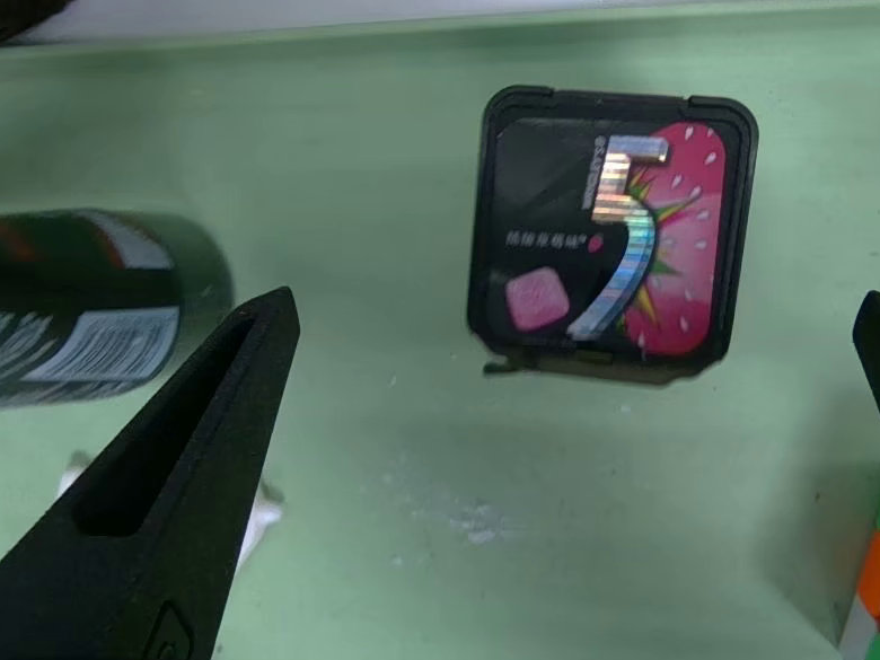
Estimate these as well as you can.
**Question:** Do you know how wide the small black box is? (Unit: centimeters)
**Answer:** 4.1

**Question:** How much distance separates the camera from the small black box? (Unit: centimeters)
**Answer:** 11.1

